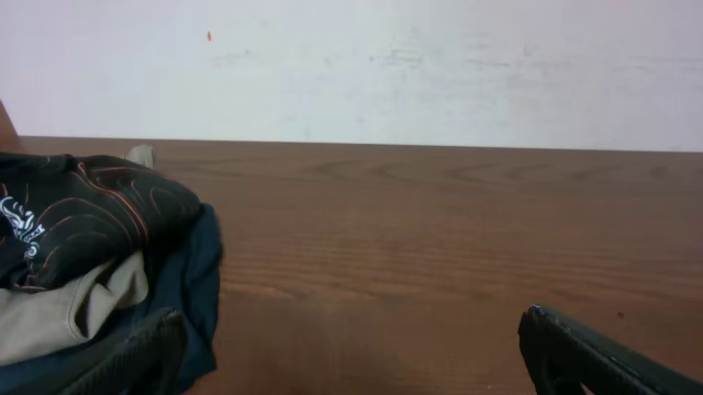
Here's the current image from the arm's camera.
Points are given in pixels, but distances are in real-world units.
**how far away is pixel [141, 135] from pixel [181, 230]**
Going straight from pixel [181, 230] to pixel [141, 135] covers 35.3 centimeters.

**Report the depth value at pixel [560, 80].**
By my estimate, pixel [560, 80] is 55.3 centimeters from the camera.

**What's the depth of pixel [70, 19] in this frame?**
Relative to the camera, pixel [70, 19] sits at a depth of 51.3 centimeters.

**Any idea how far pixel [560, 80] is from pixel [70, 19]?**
The distance of pixel [560, 80] from pixel [70, 19] is about 74.0 centimeters.

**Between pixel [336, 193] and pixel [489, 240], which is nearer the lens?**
In this photo, of pixel [489, 240] and pixel [336, 193], the one closer to the camera is pixel [489, 240].

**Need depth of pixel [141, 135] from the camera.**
In camera coordinates, pixel [141, 135] has a depth of 60.5 centimeters.

